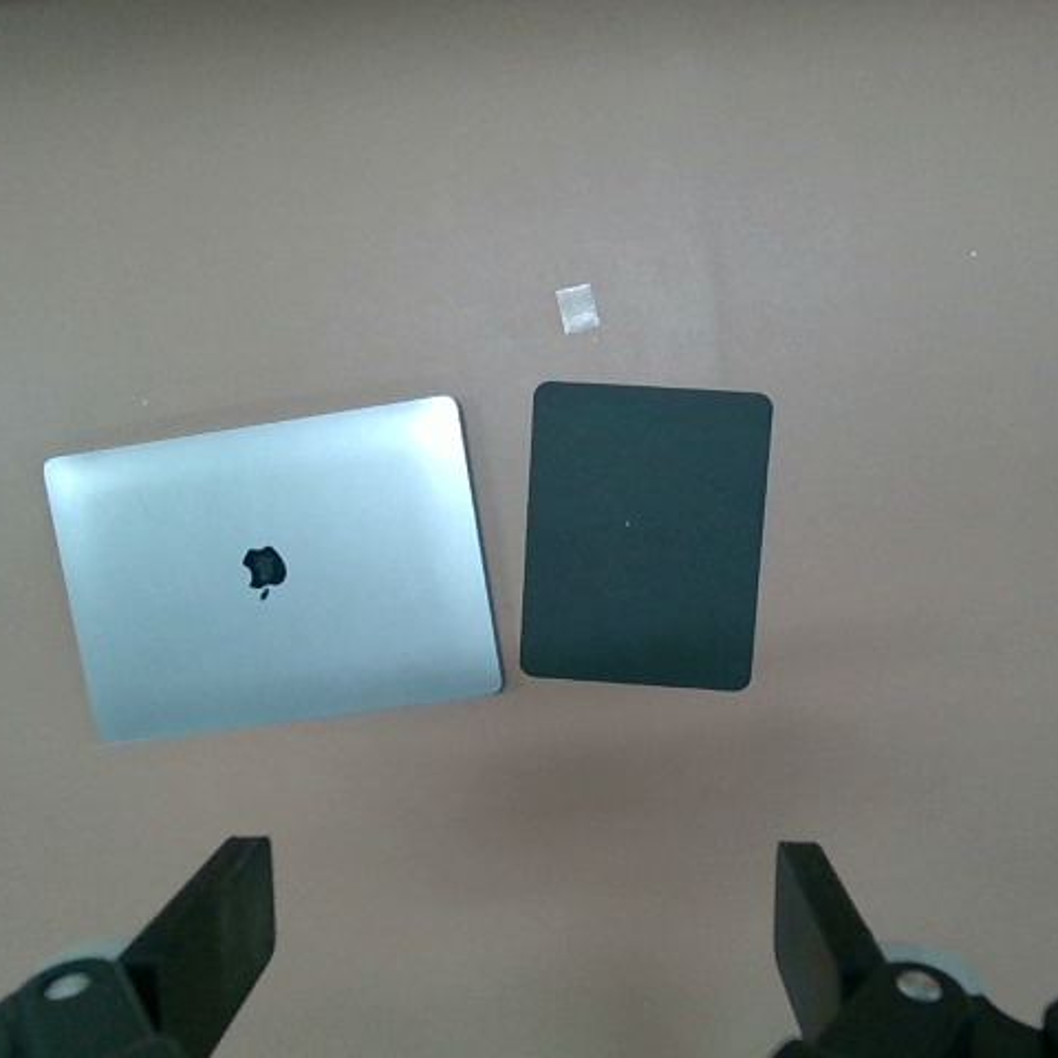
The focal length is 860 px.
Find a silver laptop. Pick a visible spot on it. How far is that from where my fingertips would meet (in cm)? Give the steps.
Where the fingertips would meet: pixel (526, 861), depth ≈ 16.4 cm
Silver laptop: pixel (281, 571), depth ≈ 59.7 cm
Ahead = object depth - fingertip depth = 59.7 - 16.4 = 43.3 cm
Right of the fingertips ≈ -19.9 cm
Down from the fingertips ≈ -3.9 cm
Straight-line distance = √(ahead² + right² + down²) = √(43.3² + (-19.9)² + (-3.9)²) = 47.8 cm
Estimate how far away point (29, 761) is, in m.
0.64
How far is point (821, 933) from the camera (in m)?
0.12
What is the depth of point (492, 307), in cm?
58.1
